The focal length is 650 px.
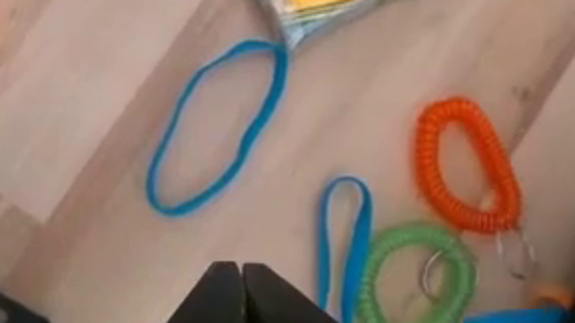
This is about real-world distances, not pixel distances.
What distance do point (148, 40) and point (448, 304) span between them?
0.16 meters

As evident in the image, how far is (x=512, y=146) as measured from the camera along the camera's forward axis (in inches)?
11.07

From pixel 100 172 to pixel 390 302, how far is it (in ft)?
0.41

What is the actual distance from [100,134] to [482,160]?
0.500 feet

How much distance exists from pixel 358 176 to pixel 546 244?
0.282 feet

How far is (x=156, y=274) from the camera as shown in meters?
0.24

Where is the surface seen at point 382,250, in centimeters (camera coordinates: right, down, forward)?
(3.6, 3.5, 26.2)

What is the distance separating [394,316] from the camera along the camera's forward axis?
0.27 metres

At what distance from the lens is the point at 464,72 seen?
276mm

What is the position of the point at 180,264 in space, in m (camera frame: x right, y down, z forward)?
(-0.041, 0.039, 0.243)

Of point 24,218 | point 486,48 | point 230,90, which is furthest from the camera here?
point 486,48

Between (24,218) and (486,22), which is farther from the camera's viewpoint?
(486,22)

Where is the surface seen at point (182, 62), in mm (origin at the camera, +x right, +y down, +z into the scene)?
(-40, -38, 245)

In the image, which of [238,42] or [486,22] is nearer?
[238,42]

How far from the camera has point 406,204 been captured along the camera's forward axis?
0.27m

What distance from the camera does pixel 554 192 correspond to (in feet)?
0.94

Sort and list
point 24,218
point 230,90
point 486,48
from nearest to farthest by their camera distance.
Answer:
point 24,218 < point 230,90 < point 486,48

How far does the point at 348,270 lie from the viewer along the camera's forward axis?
10.19 inches

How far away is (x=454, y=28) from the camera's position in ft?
0.90

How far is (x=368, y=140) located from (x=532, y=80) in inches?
2.94

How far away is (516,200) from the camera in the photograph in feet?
0.90

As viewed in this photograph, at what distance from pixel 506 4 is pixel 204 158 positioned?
0.14 metres

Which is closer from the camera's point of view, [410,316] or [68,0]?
[68,0]
